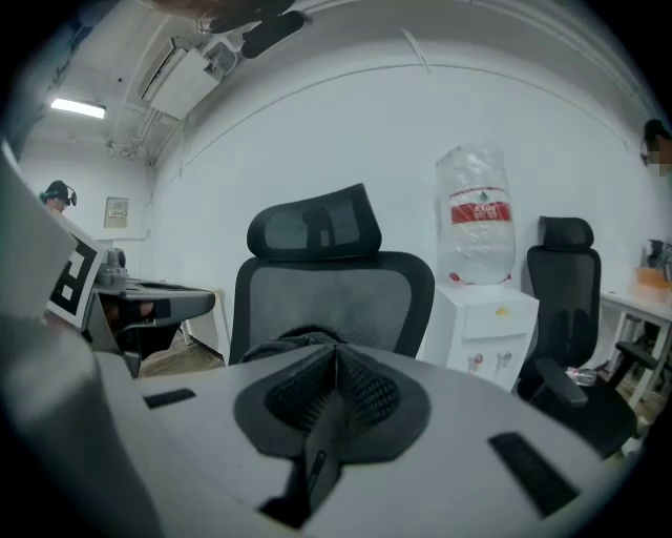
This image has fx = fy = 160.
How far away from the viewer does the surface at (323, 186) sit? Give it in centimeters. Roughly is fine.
71

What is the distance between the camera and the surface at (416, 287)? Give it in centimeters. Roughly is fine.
25

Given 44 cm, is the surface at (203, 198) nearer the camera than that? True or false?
false

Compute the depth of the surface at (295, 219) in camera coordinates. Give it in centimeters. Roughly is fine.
39

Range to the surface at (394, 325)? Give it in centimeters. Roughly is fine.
27

